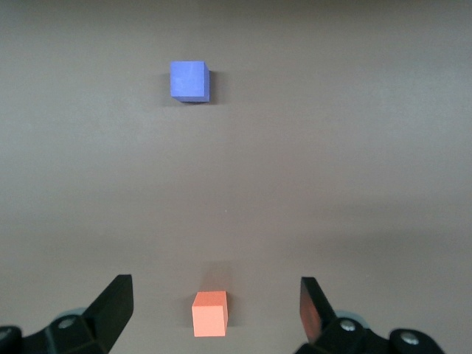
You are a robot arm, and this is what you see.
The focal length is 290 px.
Q: In terms of width, is the blue block @ (189,75) smaller than 0.09 m?
A: Yep.
Q: The blue block @ (189,75) won't move. To reach it, does the orange block @ (210,304) go up or down in the image?
A: up
Q: Is the orange block @ (210,304) skinnier than 0.1 m?
A: Yep.
